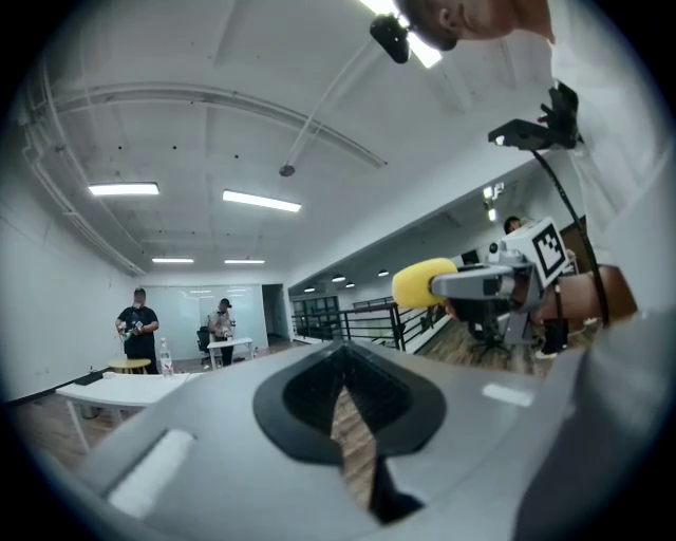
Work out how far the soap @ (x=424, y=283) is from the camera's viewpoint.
0.18 metres

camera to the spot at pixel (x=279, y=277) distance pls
5.92 metres

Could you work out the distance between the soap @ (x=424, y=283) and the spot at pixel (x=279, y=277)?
6.22 metres

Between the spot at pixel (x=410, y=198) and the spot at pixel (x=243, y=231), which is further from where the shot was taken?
The spot at pixel (x=243, y=231)

